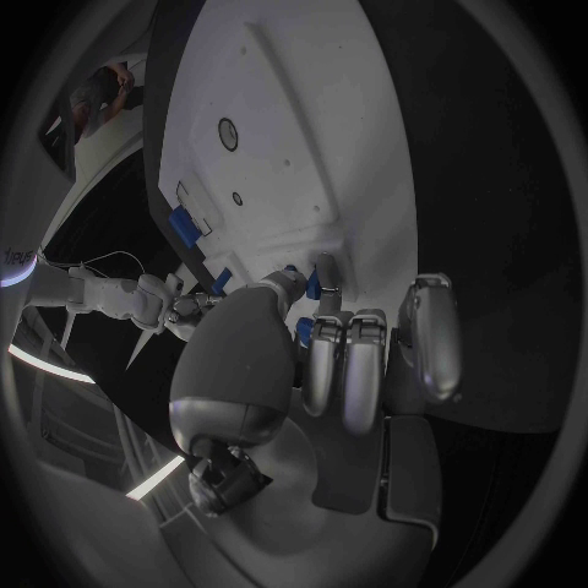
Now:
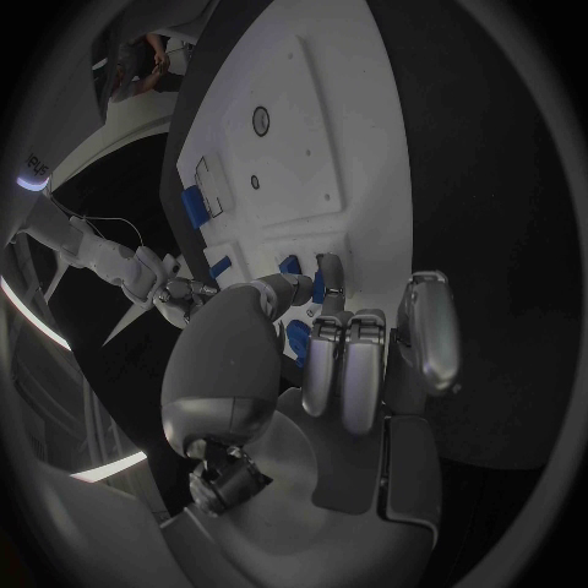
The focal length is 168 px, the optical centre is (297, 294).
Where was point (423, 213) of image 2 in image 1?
[427, 212]
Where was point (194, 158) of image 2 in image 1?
[173, 178]
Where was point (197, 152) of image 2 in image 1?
[175, 171]
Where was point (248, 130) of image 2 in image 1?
[217, 146]
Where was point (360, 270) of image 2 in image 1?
[362, 273]
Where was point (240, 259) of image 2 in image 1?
[240, 268]
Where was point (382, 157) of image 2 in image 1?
[375, 153]
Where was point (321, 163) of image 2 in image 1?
[303, 172]
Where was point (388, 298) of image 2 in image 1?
[394, 297]
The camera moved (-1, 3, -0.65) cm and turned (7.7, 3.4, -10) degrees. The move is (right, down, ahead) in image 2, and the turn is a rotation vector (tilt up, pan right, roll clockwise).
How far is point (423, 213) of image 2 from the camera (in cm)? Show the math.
In image 1: (427, 212)
Lens distortion: too large to triangulate
Estimated depth: about 9.1 cm
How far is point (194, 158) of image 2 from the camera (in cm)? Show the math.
In image 1: (173, 178)
Lens distortion: too large to triangulate
Estimated depth: about 21.7 cm
